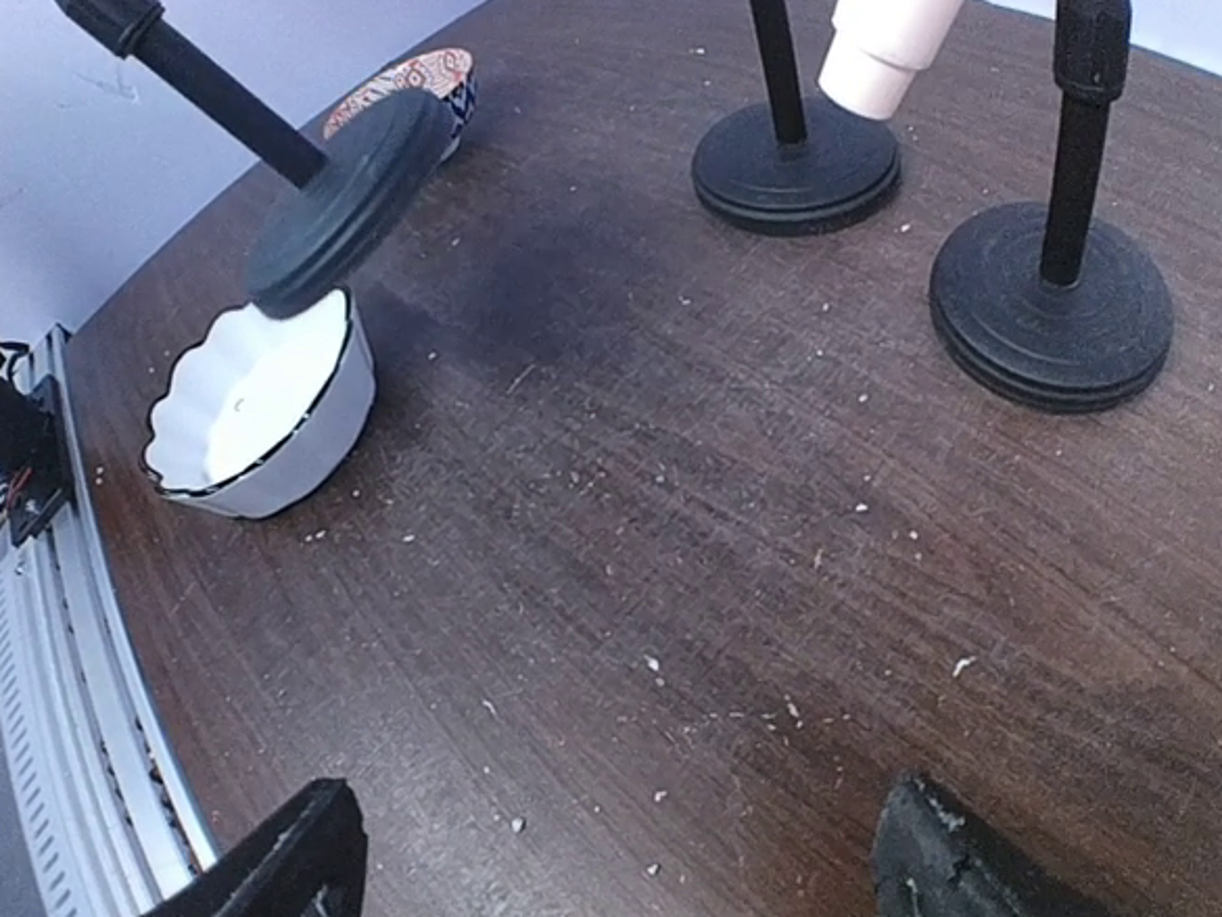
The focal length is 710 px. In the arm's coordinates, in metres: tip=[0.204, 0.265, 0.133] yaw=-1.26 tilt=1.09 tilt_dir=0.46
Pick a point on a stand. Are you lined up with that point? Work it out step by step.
Stand: pixel (792, 163)
Going straight down, the gripper lands at: (737, 861)
Offset right in the image ≈ 0.069 m
Offset up in the image ≈ 0.292 m
Image right, in the arm's axes = (cos(yaw), sin(yaw)) = (cos(-1.26), sin(-1.26)) = (0.306, -0.952)
Image up, in the arm's axes = (-sin(yaw), cos(yaw)) = (0.952, 0.306)
Move = offset right × image right + offset up × image up = 0.069 × (0.306, -0.952) + 0.292 × (0.952, 0.306) = (0.299, 0.024) m
Target = tip + move = (0.204, 0.265) + (0.299, 0.024) = (0.503, 0.289) m
Distance to move = √(0.299² + 0.024²) = 0.300 m
Lined up (within 0.02 m)? 0.300 ≥ 0.02, so no
